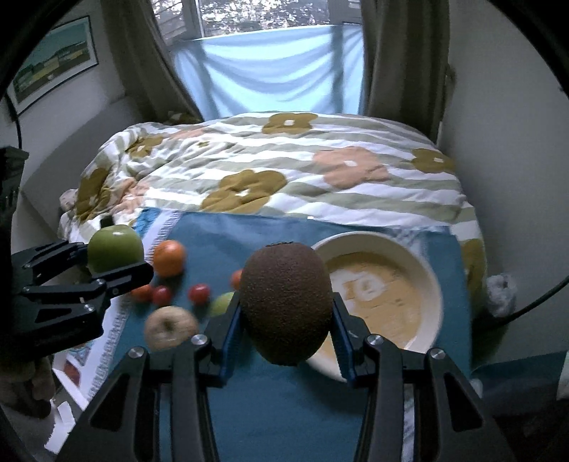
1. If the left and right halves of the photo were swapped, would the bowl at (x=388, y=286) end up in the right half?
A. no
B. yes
A.
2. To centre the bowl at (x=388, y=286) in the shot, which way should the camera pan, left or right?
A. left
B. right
B.
